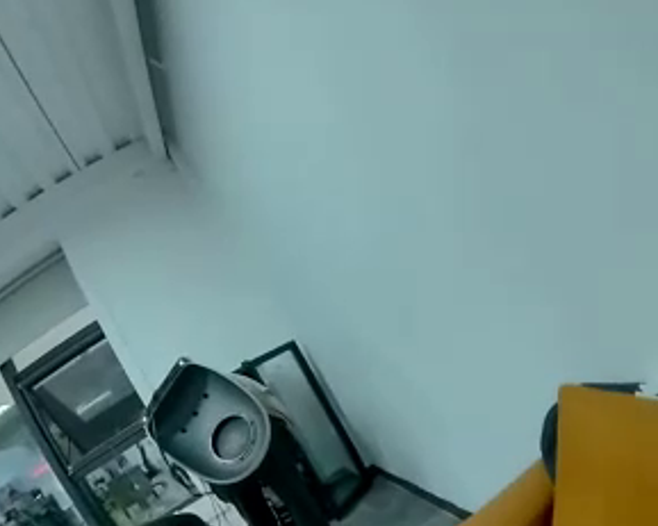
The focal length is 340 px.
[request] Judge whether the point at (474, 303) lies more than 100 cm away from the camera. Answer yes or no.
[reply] No.
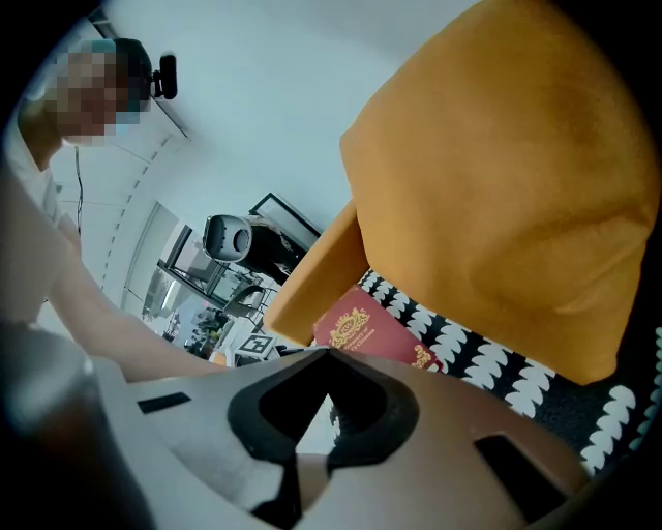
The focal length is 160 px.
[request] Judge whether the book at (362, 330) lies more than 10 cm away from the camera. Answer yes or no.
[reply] Yes.
